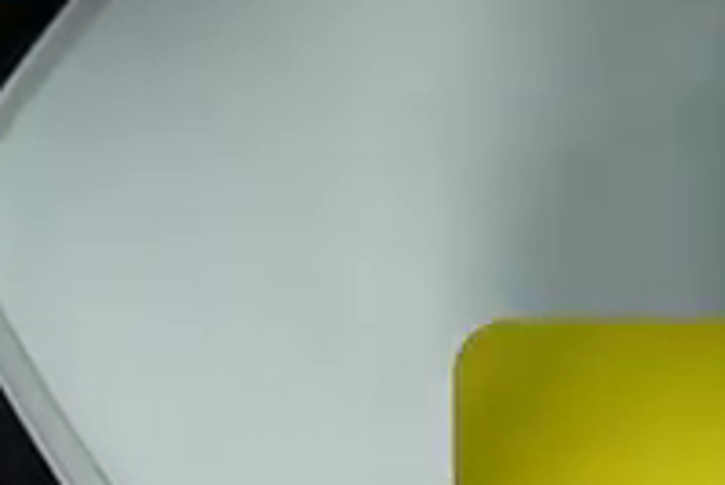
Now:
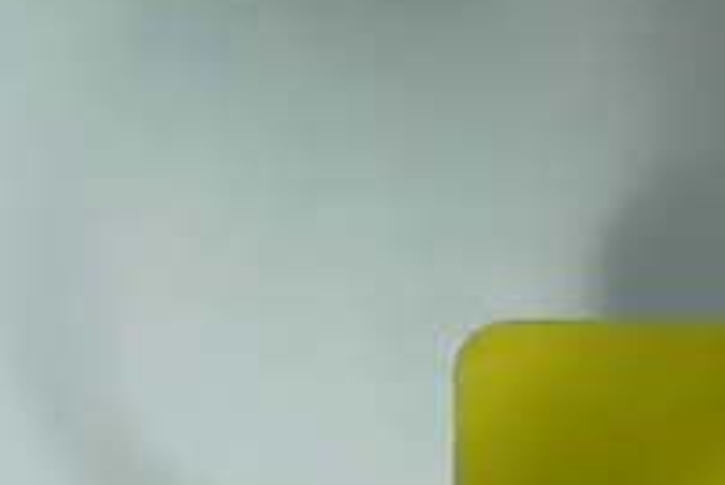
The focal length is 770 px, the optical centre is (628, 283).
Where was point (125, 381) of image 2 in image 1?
hidden
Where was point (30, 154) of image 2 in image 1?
[329, 179]
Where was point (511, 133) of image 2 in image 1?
out of view
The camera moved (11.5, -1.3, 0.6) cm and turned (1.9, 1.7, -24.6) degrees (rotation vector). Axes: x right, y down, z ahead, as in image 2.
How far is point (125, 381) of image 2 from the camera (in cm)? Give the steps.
Match in image 1: hidden, so can't triangulate
Estimated depth ≈ 17.4 cm
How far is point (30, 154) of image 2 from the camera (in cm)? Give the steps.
Match in image 1: (329, 179)
Lens distortion: too large to triangulate
Estimated depth ≈ 17.7 cm
